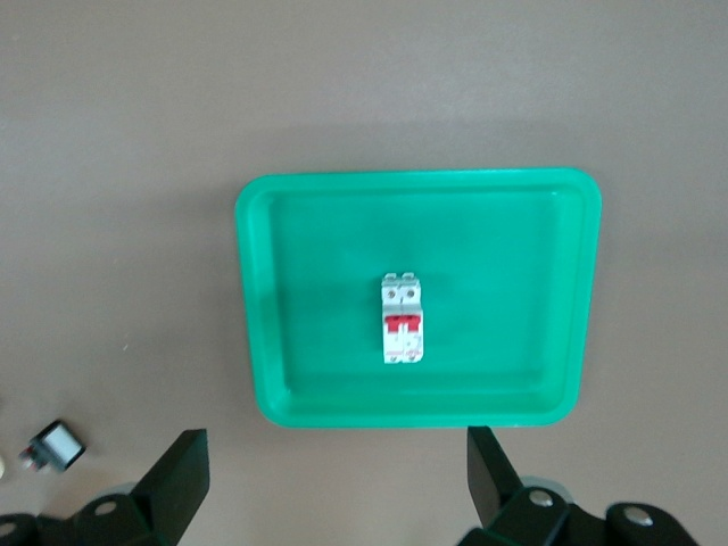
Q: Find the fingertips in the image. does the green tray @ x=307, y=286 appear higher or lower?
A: In the image, the green tray @ x=307, y=286 appears higher than the fingertips.
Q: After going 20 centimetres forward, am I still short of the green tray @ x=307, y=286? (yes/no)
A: Yes
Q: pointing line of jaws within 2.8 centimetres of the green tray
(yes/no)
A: No
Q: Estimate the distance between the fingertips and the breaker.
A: I estimate 22.6 centimetres.
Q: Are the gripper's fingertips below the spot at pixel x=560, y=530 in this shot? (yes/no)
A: No.
